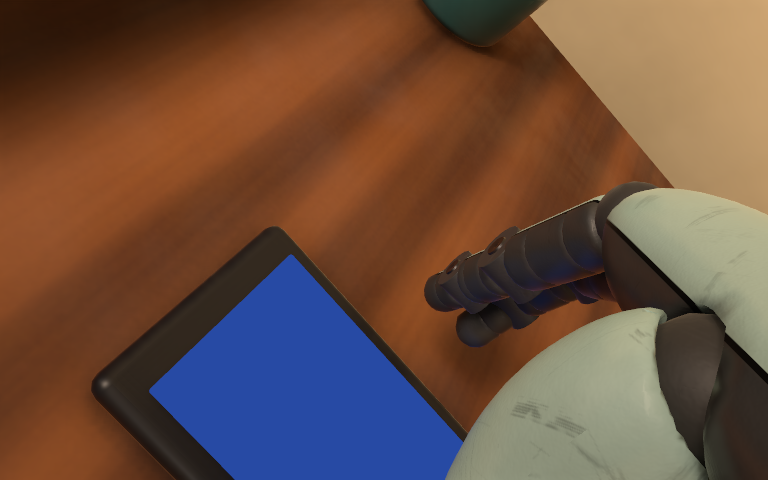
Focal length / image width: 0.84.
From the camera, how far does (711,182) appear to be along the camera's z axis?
0.655 m

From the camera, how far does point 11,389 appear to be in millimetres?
132

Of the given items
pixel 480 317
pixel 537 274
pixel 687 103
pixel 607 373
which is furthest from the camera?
pixel 687 103

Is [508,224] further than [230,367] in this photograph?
Yes

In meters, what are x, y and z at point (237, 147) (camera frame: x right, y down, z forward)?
(-0.045, -0.028, 0.198)

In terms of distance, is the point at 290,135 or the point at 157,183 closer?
the point at 157,183

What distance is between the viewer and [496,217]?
27.0cm

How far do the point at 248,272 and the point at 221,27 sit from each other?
3.70 inches

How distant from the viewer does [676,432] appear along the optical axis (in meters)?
0.069

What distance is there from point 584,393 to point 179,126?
0.149 meters

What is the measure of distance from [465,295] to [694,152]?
0.569 m

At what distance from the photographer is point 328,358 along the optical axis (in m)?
0.173

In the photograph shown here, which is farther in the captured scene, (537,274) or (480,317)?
(480,317)

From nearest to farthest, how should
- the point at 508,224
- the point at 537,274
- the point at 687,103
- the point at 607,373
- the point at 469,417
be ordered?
the point at 607,373 → the point at 537,274 → the point at 469,417 → the point at 508,224 → the point at 687,103

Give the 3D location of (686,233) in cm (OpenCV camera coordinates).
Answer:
(4.1, -0.1, 8.8)

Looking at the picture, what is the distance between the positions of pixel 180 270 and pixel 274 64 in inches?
3.59

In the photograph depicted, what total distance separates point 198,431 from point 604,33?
23.12 inches

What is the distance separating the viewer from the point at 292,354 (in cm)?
16.6

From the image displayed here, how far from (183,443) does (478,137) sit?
19.3 cm

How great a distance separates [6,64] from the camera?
16.3cm

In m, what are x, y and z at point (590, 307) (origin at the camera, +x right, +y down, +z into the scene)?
(0.090, 0.030, 0.285)

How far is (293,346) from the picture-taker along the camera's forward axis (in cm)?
16.7

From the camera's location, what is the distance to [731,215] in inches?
3.49
